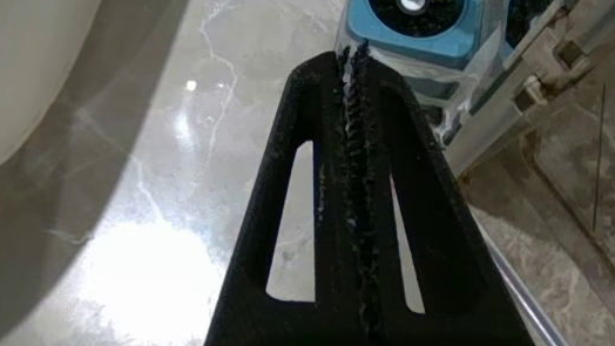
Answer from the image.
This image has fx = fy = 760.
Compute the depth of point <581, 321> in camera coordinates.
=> Approximately 65.5 cm.
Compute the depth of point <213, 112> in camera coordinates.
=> Approximately 73.2 cm.
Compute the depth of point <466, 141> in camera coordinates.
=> Approximately 58.1 cm.
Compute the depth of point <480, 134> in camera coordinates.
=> Approximately 55.7 cm.
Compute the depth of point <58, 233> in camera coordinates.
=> Approximately 68.4 cm.
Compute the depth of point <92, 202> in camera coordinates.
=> Approximately 69.5 cm.
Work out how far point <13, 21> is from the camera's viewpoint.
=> It's about 60.0 cm away.
